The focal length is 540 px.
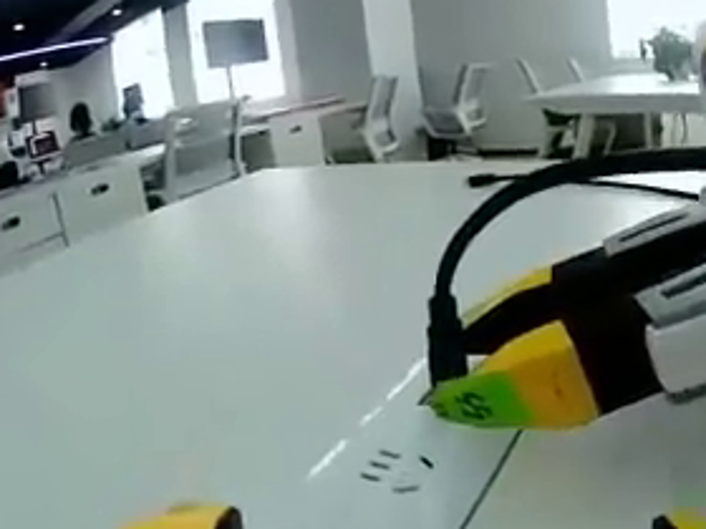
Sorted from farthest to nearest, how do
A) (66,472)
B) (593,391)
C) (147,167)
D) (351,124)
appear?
(351,124) > (147,167) > (66,472) > (593,391)

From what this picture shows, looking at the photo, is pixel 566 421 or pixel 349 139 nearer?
pixel 566 421

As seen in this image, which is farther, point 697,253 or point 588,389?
point 697,253

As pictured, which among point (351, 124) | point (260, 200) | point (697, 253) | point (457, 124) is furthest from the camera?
point (457, 124)

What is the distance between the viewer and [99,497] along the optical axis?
7.29 inches

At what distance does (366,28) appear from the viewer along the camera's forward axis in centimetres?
359.2

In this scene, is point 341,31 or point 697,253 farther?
point 341,31

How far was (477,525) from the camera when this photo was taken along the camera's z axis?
148mm

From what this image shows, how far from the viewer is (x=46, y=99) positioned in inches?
169.23

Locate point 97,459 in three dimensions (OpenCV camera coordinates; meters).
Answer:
(-0.118, 0.086, 0.210)

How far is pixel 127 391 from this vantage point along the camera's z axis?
26.4 cm

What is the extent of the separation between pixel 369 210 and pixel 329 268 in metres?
0.156

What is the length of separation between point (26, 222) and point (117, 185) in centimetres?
41.9

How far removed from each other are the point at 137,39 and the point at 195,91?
1.160m

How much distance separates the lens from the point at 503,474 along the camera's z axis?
0.547 ft

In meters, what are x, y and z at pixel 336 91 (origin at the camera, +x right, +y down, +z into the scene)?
(-0.149, -1.320, 3.953)

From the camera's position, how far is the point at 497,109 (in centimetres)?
455.9

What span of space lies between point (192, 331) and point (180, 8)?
6635 millimetres

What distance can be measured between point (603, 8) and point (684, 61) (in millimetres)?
1726

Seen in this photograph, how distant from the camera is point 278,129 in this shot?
265.2cm

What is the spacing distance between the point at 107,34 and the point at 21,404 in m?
7.177

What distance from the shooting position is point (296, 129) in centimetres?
276.2

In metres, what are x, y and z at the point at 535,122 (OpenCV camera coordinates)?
(1.586, -1.265, 4.381)
